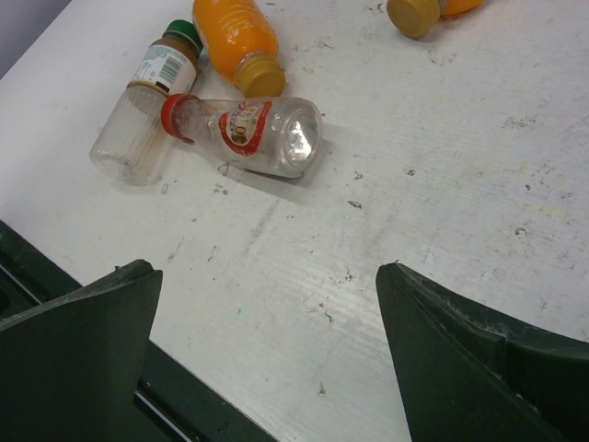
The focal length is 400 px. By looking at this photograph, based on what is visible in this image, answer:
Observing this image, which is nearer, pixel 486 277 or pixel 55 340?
pixel 55 340

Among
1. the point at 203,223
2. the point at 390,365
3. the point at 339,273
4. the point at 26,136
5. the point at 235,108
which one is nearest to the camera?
the point at 390,365

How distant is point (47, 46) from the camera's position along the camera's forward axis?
568 mm

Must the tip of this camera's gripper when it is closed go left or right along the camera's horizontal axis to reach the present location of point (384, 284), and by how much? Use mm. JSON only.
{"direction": "right", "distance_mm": 43}

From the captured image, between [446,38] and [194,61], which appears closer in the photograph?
[446,38]

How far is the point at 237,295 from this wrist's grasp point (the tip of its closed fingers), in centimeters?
14.1

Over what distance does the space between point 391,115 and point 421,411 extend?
0.245m

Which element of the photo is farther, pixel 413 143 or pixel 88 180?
pixel 88 180

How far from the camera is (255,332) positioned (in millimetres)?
265

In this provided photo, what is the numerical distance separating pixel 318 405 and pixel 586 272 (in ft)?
0.543

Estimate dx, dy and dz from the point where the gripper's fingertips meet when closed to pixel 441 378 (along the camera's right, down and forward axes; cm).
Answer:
(4.5, 2.0, -5.3)

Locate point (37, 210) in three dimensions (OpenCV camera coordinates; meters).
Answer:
(-0.269, -0.011, 0.401)

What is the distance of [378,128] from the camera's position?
1.016 feet

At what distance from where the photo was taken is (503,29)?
31.6cm

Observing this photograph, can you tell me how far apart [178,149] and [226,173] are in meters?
0.068

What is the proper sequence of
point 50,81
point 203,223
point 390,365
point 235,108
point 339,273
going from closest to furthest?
1. point 390,365
2. point 339,273
3. point 235,108
4. point 203,223
5. point 50,81

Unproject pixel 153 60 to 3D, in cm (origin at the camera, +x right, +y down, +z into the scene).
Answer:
(-13.1, -14.9, 36.3)

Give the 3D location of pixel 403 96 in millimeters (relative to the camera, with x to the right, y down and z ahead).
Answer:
(85, -98, 317)

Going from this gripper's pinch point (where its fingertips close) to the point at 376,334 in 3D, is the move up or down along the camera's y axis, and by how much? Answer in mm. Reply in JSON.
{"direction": "down", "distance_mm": 50}

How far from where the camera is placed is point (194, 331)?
28.0 centimetres

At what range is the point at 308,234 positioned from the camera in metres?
0.287

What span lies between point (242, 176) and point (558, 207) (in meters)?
0.220

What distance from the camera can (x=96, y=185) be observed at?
38.7 centimetres

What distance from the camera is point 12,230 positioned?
1.326 feet

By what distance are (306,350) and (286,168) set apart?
0.407ft

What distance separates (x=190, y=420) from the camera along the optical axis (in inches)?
10.03

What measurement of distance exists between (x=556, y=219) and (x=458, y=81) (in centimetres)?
12.8
